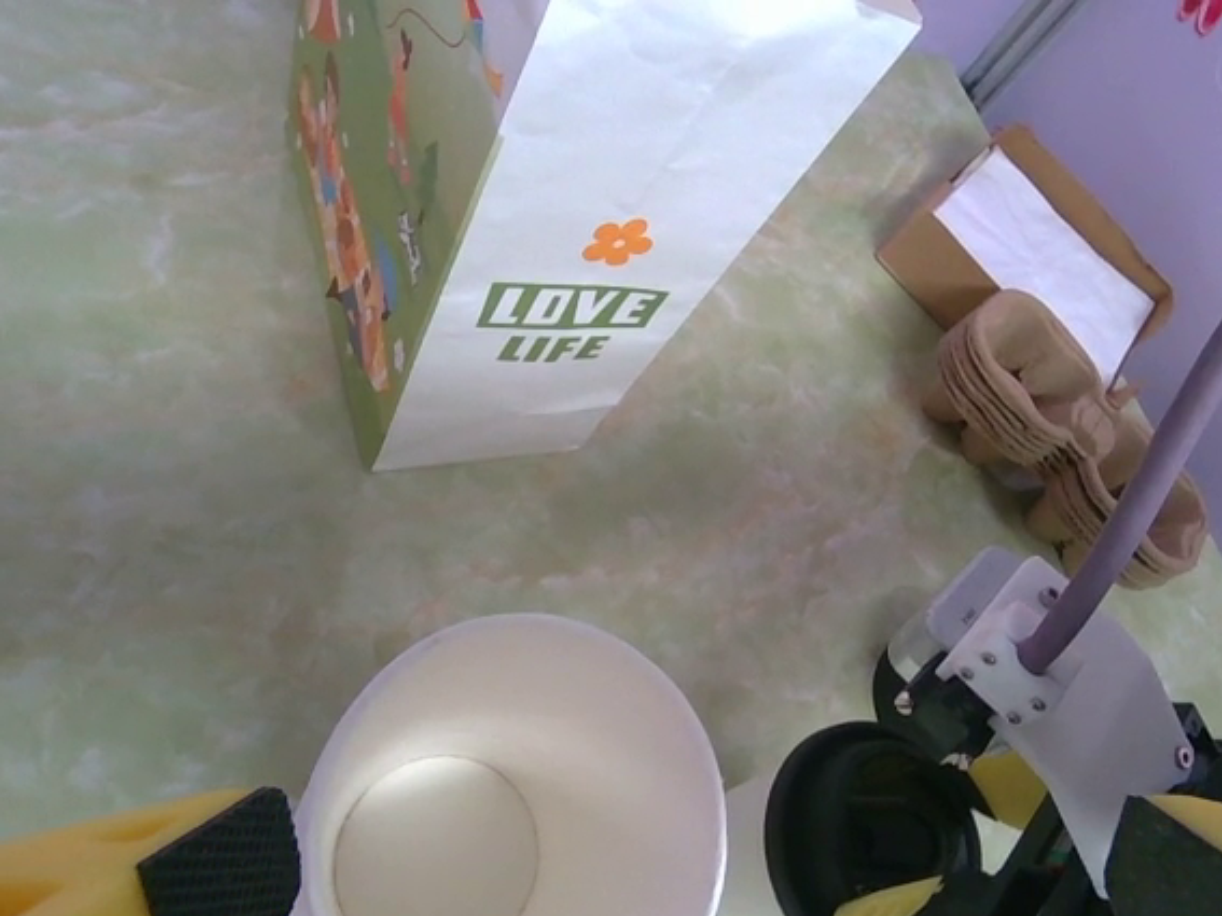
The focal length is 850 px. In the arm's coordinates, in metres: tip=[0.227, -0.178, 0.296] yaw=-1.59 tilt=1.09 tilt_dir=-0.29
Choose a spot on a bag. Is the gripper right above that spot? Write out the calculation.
Bag: at (533, 177)
Spot straight below the gripper: (402, 904)
Error right in the image ≈ -0.013 m (measured parallel to the ground, though from here the point appears right of the landing spot)
Error up in the image ≈ 0.191 m
Image right, in the arm's axes = (cos(yaw), sin(yaw)) = (cos(-1.59), sin(-1.59)) = (-0.019, -1.000)
Image up, in the arm's axes = (-sin(yaw), cos(yaw)) = (1.000, -0.019)
Move = error right · image right + error up · image up = -0.013 · (-0.019, -1.000) + 0.191 · (1.000, -0.019) = (0.191, 0.009) m
Goal = tip + move = (0.227, -0.178) + (0.191, 0.009) = (0.418, -0.169) m
Length of the move = √(0.191² + 0.009²) = 0.191 m
Lined up (within 0.02 m)? 0.191 ≥ 0.02, so no
